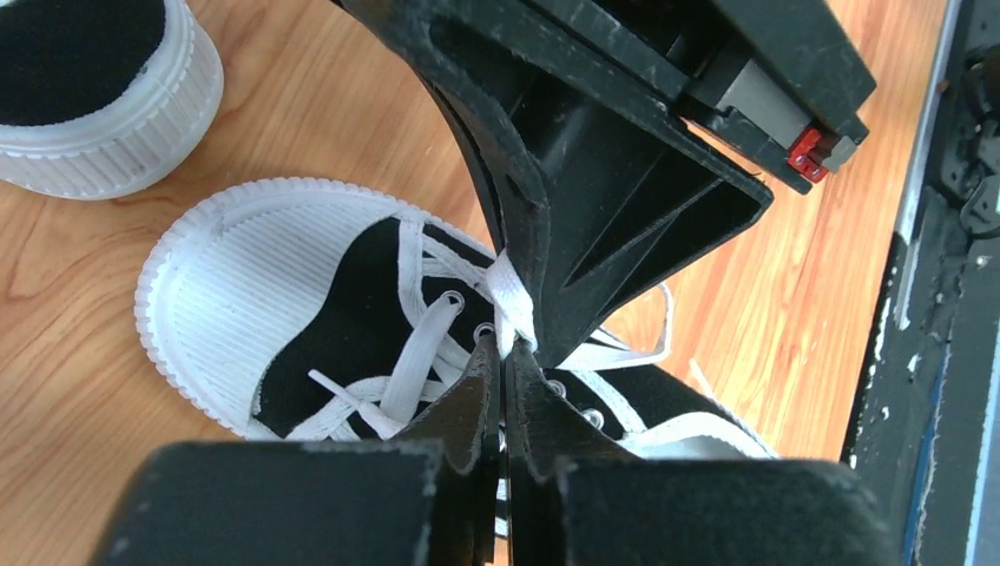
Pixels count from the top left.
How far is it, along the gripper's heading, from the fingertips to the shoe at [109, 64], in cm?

~4.3 cm

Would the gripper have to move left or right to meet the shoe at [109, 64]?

left

